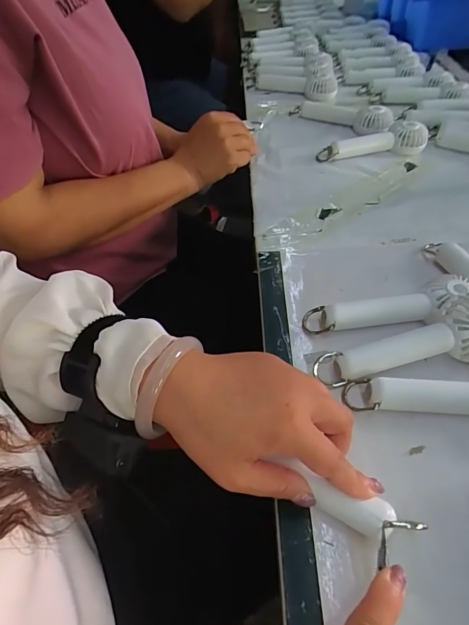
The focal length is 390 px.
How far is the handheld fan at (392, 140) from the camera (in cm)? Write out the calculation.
Edge pixels: (317, 153), (426, 144)
True span ~ 15.8 cm
Span in pixels = sqrt((426 - 317)**2 + (153 - 144)**2) = 109 px
Distance from the camera = focal length * true span / span in pixels = 390 * 15.8 / 109 = 56.5 cm
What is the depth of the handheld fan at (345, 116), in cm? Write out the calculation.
Edge pixels: (299, 115), (393, 121)
True span ~ 15.1 cm
Span in pixels = sqrt((393 - 299)**2 + (121 - 115)**2) = 94 px
Distance from the camera = focal length * true span / span in pixels = 390 * 15.1 / 94 = 62.6 cm
